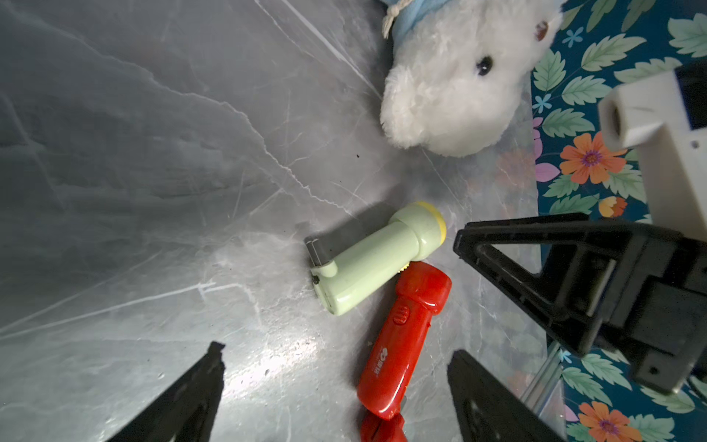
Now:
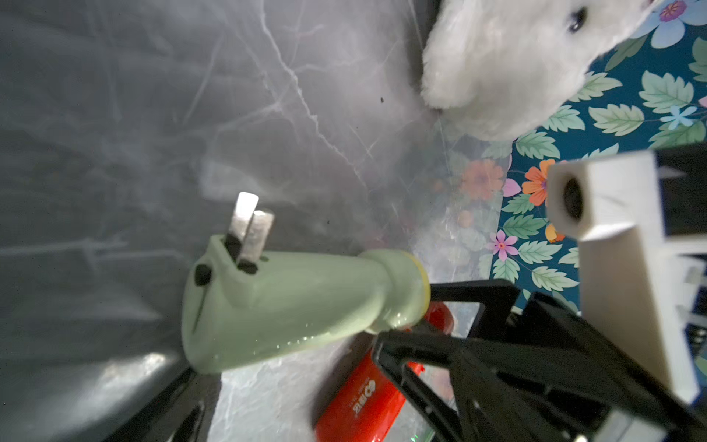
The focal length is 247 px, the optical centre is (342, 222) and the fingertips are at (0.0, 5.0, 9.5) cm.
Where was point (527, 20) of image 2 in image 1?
[445, 78]
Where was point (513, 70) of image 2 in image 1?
[448, 110]
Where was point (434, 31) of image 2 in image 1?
[383, 102]
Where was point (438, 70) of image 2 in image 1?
[392, 126]
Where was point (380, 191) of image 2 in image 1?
[371, 217]
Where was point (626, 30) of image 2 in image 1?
[528, 60]
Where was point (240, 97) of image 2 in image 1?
[259, 193]
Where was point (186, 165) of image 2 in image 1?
[236, 237]
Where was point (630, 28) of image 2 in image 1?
[532, 57]
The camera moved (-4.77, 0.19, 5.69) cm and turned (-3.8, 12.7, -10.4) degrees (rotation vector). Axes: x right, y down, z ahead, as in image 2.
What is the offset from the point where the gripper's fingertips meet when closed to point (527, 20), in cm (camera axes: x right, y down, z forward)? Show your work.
Match in image 1: (445, 78)
Lens distortion: small
Without the rotation = (445, 78) rotated by (3.8, -12.7, 10.4) degrees = (412, 83)
Shift in x = 412 - 527 = -115 px
Pixels from centre = 412 - 342 = 70 px
Depth = (focal length * move right - pixels from centre * move ahead) / shift = (247 * (-4.77) - 70 * 5.69) / (-115) = (-1178.19 - 398.3) / (-115) = -1576.49 / (-115) = 13.7 cm
Right of the camera ~ 10.4 cm
Down from the camera ~ -10.5 cm
From the fingertips = (right, down, depth) - fingertips = (10.4, -10.5, 13.7) - (0.0, 5.0, 9.5) = (10.4, -15.5, 4.2) cm
If I closed now, would that point be between the fingertips? no
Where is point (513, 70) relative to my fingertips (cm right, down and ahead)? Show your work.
Match in image 1: (448, 110)
Lens distortion: small
Without the rotation = (448, 110) rotated by (3.8, -12.7, 10.4) degrees = (409, 114)
Shift in x = 409 - 513 = -104 px
Pixels from centre = 409 - 342 = 67 px
Depth = (focal length * move right - pixels from centre * move ahead) / shift = (247 * (-4.77) - 67 * 5.69) / (-104) = (-1178.19 - 381.23) / (-104) = -1559.42 / (-104) = 15.0 cm
Right of the camera ~ 10.5 cm
Down from the camera ~ -8.7 cm
From the fingertips = (right, down, depth) - fingertips = (10.5, -8.7, 15.0) - (0.0, 5.0, 9.5) = (10.5, -13.7, 5.5) cm
If I closed now, would that point be between the fingertips? no
